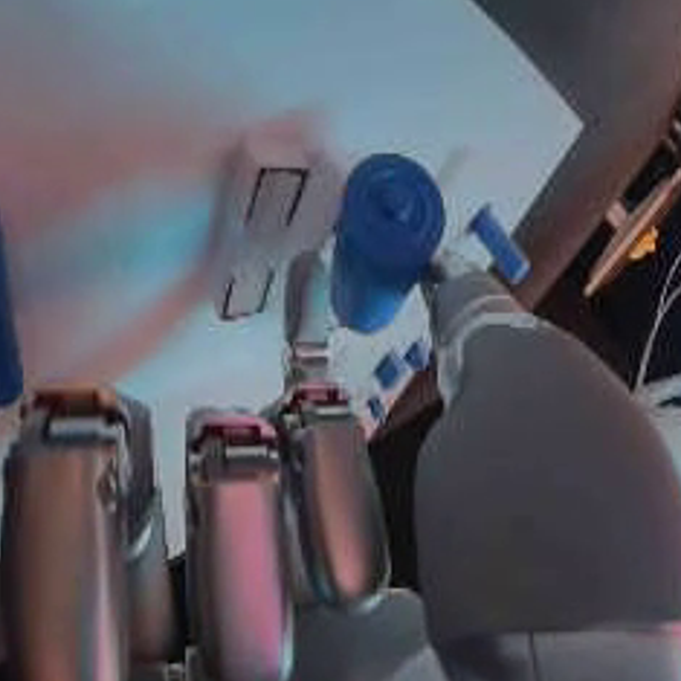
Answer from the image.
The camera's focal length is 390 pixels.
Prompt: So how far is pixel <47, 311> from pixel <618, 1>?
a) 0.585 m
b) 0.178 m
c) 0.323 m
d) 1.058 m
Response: c

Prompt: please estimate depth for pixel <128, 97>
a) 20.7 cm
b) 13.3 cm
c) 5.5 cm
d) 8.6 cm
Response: d

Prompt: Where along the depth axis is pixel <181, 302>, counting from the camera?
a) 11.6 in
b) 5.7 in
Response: b

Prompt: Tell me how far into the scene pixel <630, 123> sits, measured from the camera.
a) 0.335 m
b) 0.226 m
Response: a

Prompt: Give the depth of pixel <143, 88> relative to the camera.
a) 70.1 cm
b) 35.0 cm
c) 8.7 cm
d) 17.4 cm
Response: c

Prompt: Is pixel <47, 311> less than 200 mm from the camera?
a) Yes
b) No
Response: a

